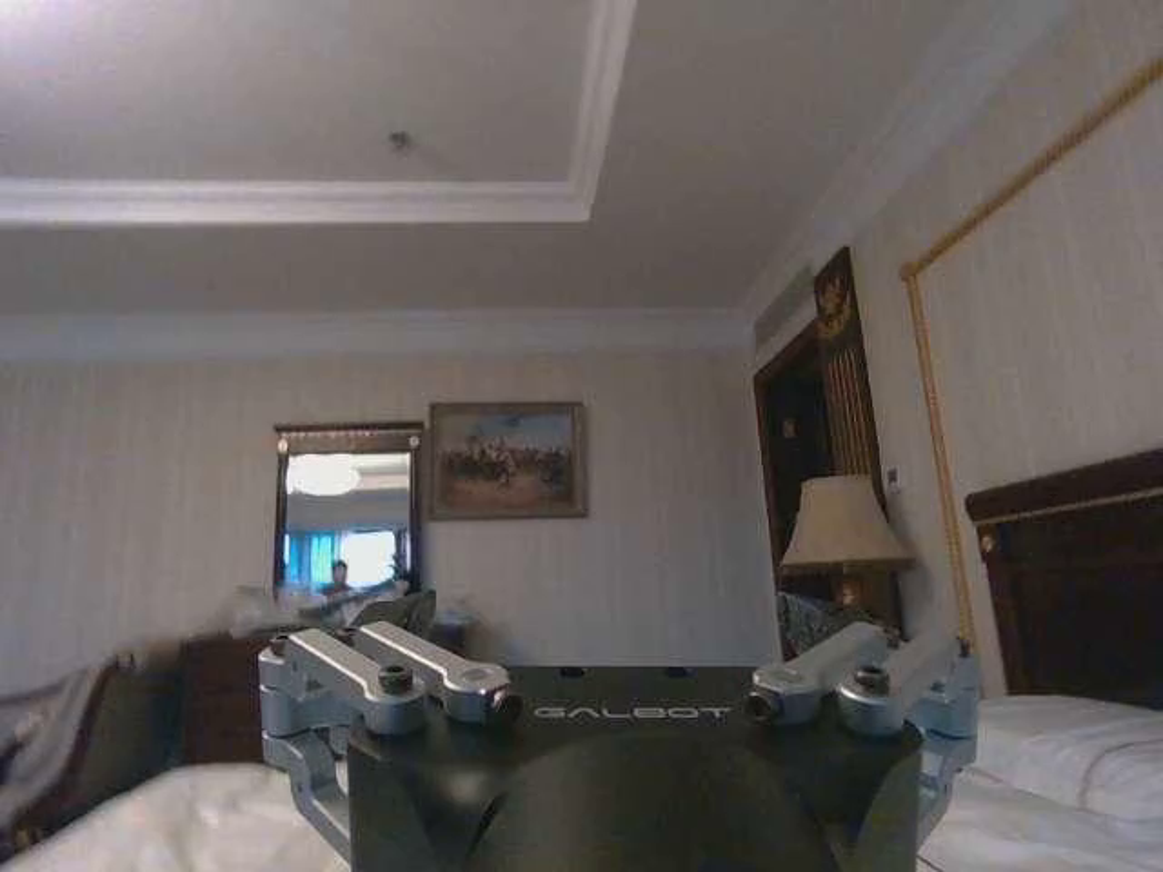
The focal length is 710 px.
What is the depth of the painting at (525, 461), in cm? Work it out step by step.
True span ≈ 80.3 cm
Edge pixels: (429, 461), (584, 461)
Apparent span = 584 - 429 = 155 px
Distance = focal length × true span / apparent span = 710 × 80.3 / 155 = 367.8 cm
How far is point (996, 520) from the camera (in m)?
1.896
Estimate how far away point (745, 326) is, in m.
3.969
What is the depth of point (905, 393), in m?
2.432
